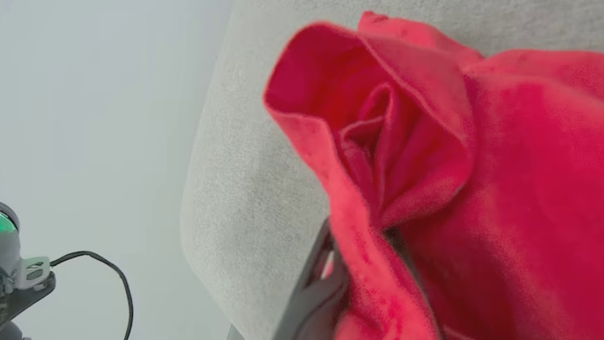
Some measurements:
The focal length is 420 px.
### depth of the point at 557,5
Roughly 14.7cm from the viewpoint.

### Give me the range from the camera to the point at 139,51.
Roughly 87.4cm.

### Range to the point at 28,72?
Somewhere near 81.5cm.

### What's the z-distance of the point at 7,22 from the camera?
I'd estimate 78.2cm.

